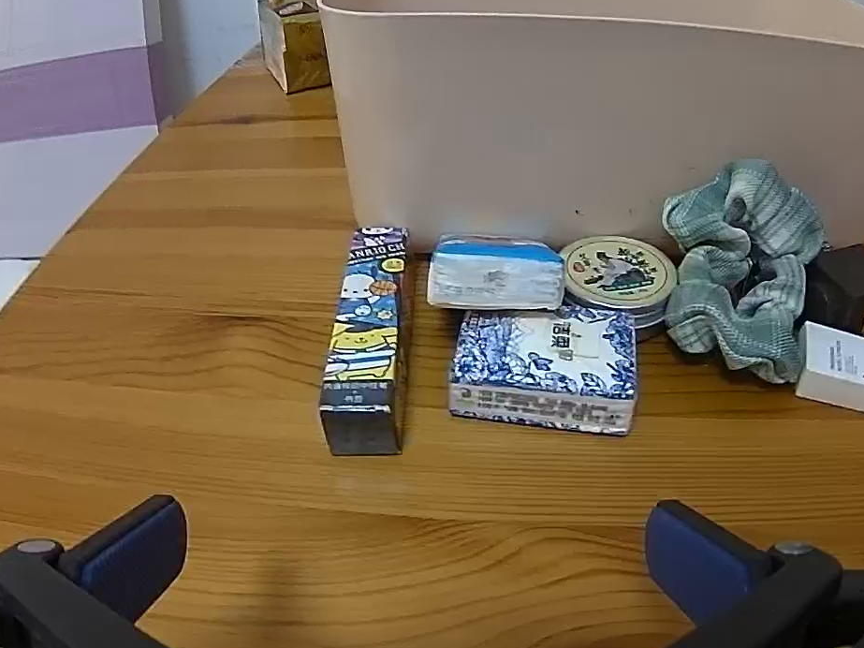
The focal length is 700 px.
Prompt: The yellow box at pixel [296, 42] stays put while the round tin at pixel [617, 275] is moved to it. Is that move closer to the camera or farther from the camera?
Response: farther

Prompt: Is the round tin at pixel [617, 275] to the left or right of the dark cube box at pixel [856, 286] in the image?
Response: left

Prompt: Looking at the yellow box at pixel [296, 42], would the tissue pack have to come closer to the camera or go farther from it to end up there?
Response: farther

